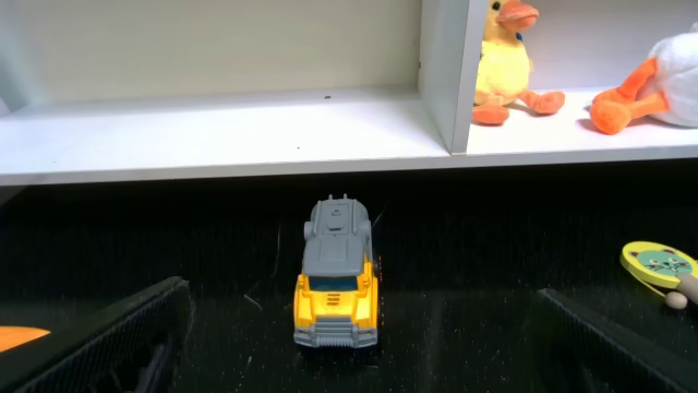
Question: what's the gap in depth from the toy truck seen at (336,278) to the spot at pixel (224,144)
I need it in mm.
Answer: 109 mm

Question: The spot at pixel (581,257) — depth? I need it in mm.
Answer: 313 mm

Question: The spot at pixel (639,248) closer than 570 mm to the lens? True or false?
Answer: True

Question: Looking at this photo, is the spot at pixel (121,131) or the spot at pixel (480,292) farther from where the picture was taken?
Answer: The spot at pixel (121,131)

